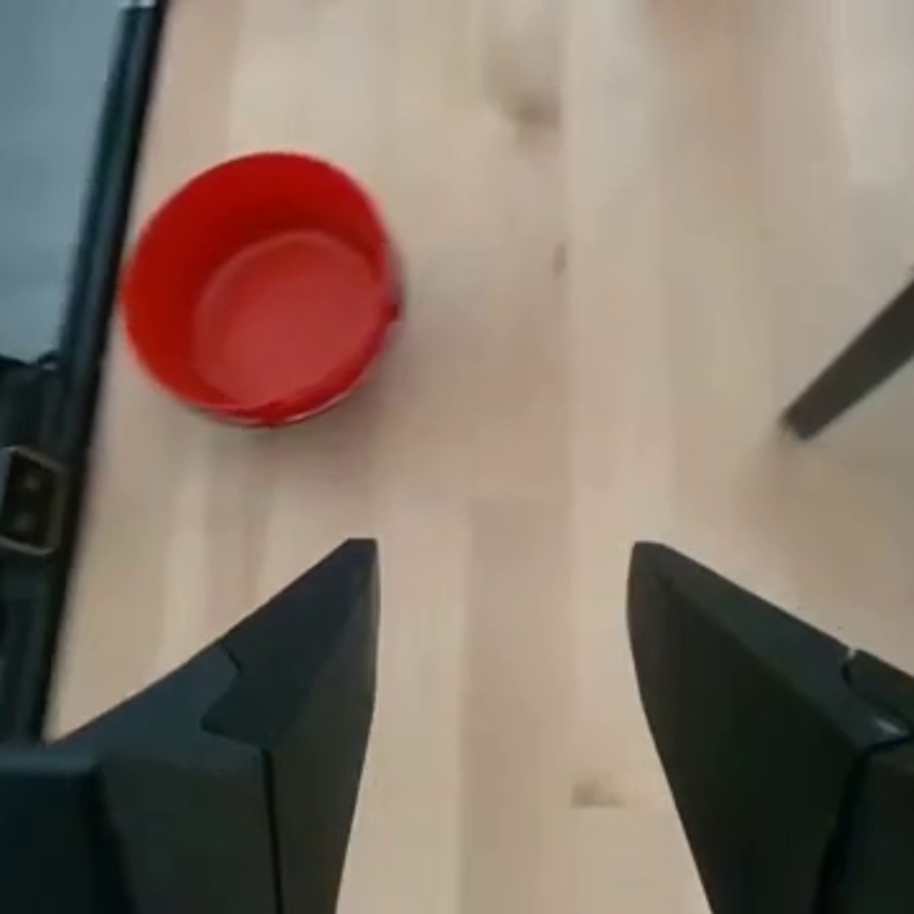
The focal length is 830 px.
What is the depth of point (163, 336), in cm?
37.7
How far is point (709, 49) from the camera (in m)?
0.456
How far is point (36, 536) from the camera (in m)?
0.379
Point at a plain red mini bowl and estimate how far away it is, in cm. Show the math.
Position in the image: (260, 283)
Endpoints: (168, 387), (361, 194)
Apparent size = √((361 - 168)² + (387 - 194)²) = 273 px
True size ≈ 12.0 cm
Distance from the camera = focal length × true size / apparent size = 830 × 12.0 / 273 = 36.5 cm
